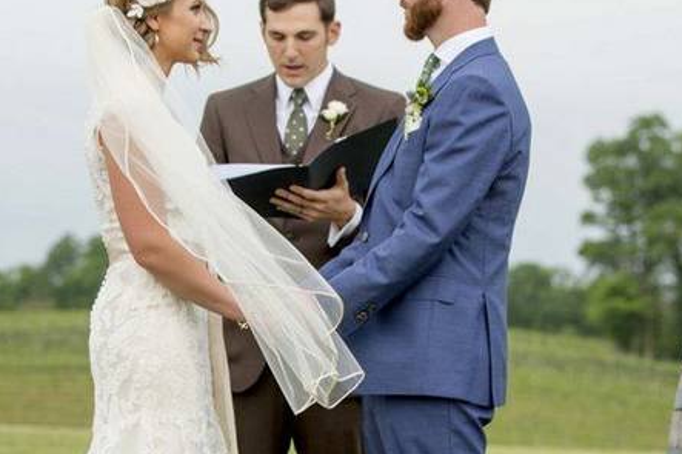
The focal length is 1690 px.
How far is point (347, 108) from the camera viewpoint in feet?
24.1

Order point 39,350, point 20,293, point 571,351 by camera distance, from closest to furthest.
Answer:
point 39,350 < point 571,351 < point 20,293

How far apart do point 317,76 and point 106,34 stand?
4.86ft

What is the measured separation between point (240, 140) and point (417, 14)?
1781 millimetres

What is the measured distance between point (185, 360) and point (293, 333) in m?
0.55

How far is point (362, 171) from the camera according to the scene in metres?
6.50

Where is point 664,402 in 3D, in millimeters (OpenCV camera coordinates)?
(9371, 5091, 49149)

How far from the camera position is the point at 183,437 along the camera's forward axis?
20.5 feet

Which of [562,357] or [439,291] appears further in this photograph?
[562,357]

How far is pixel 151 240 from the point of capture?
6098 millimetres

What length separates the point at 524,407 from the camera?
45.0 m

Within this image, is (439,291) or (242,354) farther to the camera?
(242,354)

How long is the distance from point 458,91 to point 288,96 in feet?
6.25

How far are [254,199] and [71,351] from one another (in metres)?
46.7

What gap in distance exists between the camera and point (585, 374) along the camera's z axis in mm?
55009

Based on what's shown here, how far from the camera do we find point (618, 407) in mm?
47073

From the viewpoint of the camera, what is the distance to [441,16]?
19.7 feet

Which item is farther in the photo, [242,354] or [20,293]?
[20,293]

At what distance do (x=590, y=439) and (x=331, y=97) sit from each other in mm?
32656

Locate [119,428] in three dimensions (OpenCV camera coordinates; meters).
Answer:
(-0.82, 0.75, 6.22)

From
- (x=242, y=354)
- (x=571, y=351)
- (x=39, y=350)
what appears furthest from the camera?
(x=571, y=351)

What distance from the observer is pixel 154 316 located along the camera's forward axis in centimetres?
626

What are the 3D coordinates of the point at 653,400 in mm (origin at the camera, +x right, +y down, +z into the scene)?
(9099, 5069, 49362)
